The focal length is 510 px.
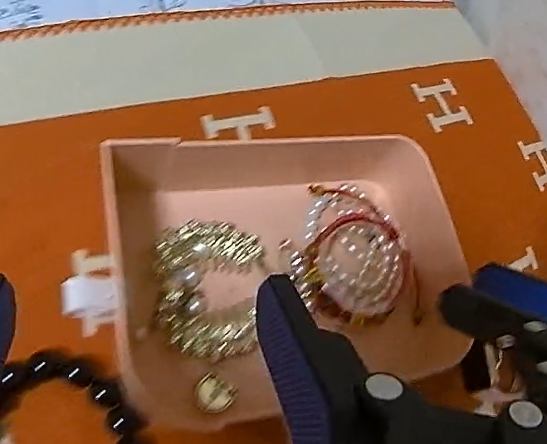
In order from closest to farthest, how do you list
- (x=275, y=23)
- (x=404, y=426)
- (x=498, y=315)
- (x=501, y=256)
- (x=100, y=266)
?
1. (x=404, y=426)
2. (x=498, y=315)
3. (x=100, y=266)
4. (x=501, y=256)
5. (x=275, y=23)

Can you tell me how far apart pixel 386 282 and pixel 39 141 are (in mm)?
212

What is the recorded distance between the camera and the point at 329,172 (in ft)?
0.981

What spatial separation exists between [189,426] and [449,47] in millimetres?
375

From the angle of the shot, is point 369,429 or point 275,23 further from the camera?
point 275,23

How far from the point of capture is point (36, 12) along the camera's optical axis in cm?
30.8

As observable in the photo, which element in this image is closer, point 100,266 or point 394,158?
point 100,266

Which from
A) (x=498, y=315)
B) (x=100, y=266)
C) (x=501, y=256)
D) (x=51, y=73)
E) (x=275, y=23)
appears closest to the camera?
(x=498, y=315)

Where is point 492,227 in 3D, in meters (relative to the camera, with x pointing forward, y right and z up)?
(0.345, 0.160, -0.008)

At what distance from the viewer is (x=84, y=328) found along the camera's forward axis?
0.763 ft

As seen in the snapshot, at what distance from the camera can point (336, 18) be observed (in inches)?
15.42

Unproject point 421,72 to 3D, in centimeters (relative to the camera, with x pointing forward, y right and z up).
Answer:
(39.4, 12.5, 11.5)

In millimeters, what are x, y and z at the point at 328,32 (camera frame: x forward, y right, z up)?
(381, 48, 144)

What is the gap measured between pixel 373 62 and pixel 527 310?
246mm

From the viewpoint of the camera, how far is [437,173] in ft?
1.150

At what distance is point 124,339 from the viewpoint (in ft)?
0.620

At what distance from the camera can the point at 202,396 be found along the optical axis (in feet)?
0.763

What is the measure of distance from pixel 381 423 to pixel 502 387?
0.236 meters

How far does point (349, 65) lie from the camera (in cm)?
37.1

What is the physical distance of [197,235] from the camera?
0.869 feet

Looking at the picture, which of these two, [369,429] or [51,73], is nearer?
[369,429]

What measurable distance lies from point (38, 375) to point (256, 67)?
0.789ft

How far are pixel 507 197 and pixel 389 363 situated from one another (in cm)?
17.2
